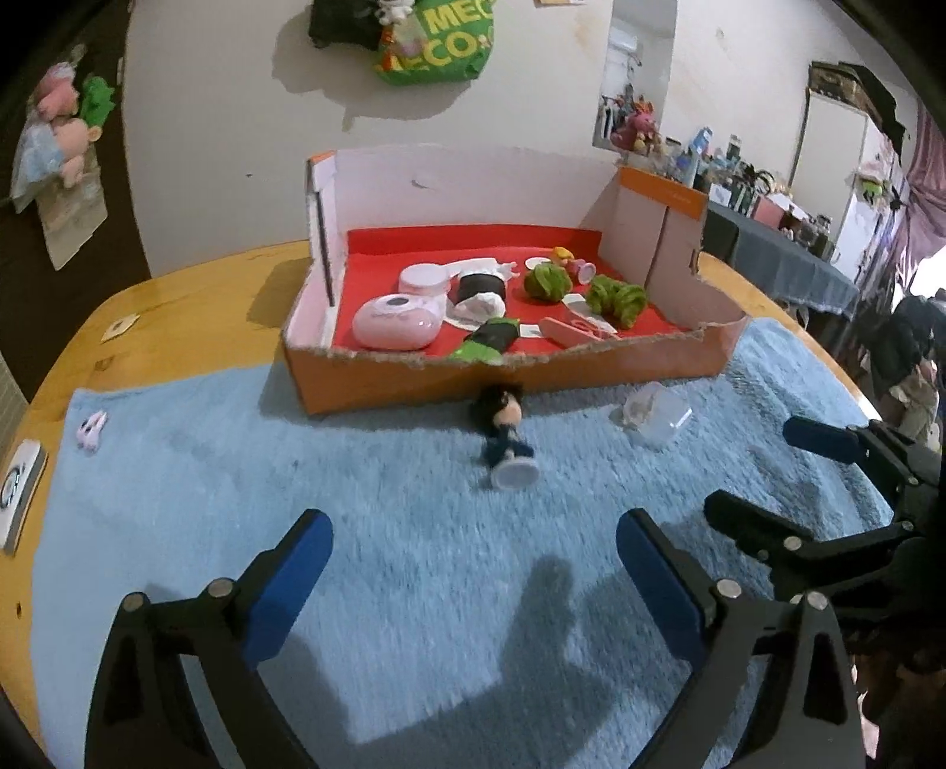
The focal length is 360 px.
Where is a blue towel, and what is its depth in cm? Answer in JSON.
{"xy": [471, 626], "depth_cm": 11.2}
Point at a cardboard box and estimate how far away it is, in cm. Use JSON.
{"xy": [648, 220], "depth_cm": 26.7}
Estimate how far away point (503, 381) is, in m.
0.170
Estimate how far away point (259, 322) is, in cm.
23.9
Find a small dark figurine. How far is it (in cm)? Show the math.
Pixel: (497, 409)
Endpoints: (492, 385), (515, 489)
Span in the image = sqrt((515 - 492)^2 + (489 - 385)^2) = 107 px
Physical span ≈ 4.9 cm
Depth = focal length * physical span / span in the image = 360 * 4.9 / 107 = 16.5 cm
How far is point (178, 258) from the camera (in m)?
0.962
